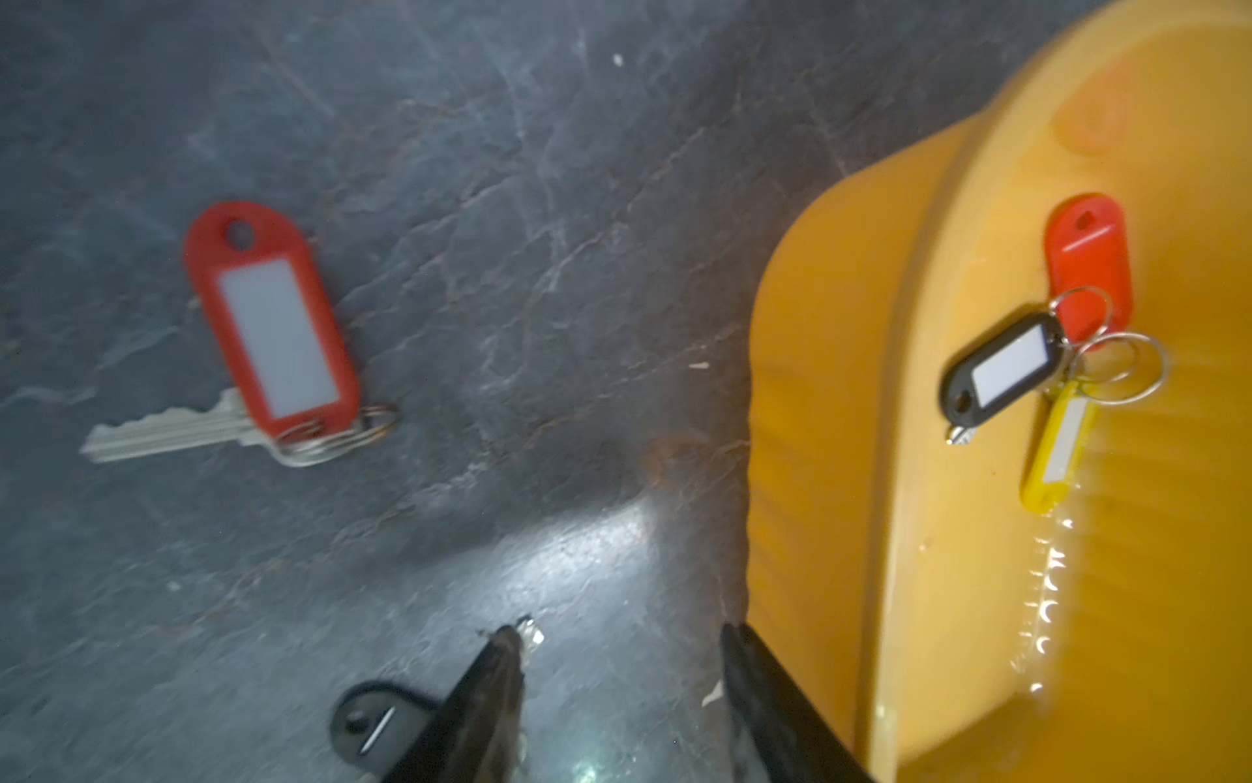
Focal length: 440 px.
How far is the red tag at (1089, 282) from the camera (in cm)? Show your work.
True span ≈ 4.2 cm
Opposite edges: (1079, 194), (1095, 331)
Span in the image = √((1095 - 1079)² + (331 - 194)²) = 138 px
Depth = focal length · true span / span in the image = 440 · 4.2 / 138 = 13.4 cm
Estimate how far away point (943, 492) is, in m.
0.15
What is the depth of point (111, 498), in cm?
9.4
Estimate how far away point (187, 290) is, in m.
0.09
